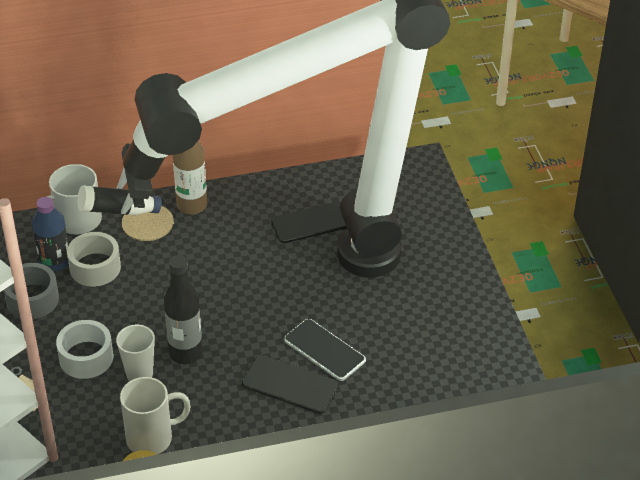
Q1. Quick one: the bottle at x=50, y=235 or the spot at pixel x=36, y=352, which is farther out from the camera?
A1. the bottle at x=50, y=235

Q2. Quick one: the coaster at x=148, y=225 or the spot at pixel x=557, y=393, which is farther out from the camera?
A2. the coaster at x=148, y=225

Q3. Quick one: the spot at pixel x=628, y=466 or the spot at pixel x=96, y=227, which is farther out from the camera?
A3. the spot at pixel x=96, y=227

